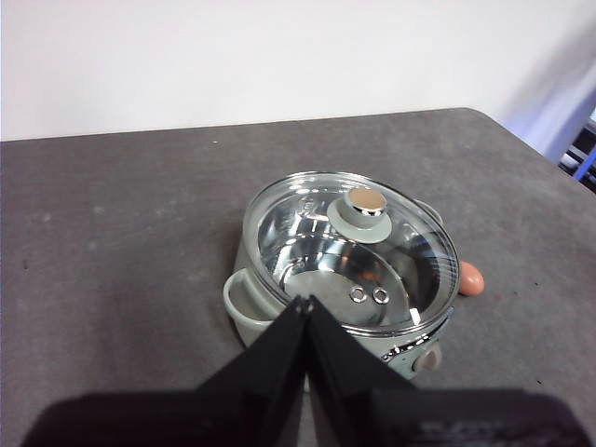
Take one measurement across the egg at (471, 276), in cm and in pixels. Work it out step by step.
Physical size ≈ 4.3 cm
Opposite edges: (470, 295), (473, 266)
Apparent size = √((473 - 470)² + (295 - 266)²) = 29 px
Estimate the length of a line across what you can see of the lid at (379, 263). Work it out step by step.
Physical size ≈ 23.7 cm
Opposite edges: (249, 207), (453, 295)
Apparent size = √((453 - 249)² + (295 - 207)²) = 222 px
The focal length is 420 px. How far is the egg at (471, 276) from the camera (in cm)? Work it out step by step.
Depth = focal length × physical size / apparent size = 420 × 4.3 / 29 = 62.3 cm
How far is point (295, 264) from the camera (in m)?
0.55
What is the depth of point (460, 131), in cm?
102.3
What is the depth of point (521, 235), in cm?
75.4
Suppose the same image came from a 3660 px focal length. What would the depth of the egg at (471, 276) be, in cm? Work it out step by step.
Depth = focal length × physical size / apparent size = 3660 × 4.3 / 29 = 542.7 cm
